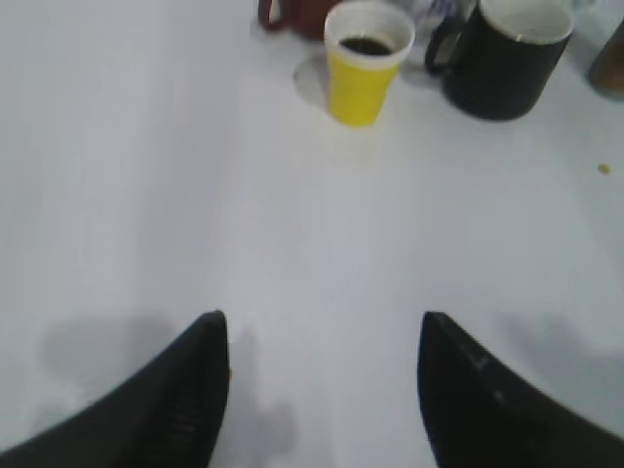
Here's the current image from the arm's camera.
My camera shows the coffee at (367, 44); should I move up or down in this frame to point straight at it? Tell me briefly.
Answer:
Looks like up.
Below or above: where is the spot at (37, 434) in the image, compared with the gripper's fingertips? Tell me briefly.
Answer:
The spot at (37, 434) appears below the gripper's fingertips in the image.
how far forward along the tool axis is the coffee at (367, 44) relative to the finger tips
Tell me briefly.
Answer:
Around 13.1 in forward.
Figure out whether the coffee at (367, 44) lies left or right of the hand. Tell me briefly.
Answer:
Confirmed: right.
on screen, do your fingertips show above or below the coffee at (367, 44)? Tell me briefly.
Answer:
The fingertips appear below the coffee at (367, 44) in the 2D image.
